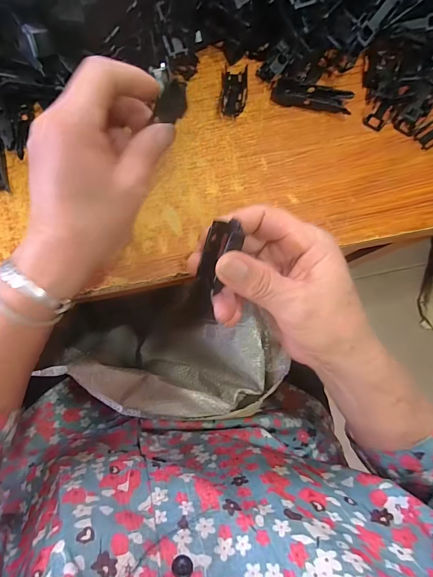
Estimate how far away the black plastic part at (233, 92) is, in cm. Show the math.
Opposite edges: (234, 72), (231, 118)
Physical size ≈ 4.1 cm
Apparent size = √((234 − 231)² + (118 − 72)²) = 46 px
Focal length ≈ 330 px
Depth = focal length × physical size ÷ apparent size = 330 × 4.1 ÷ 46 = 29.4 cm
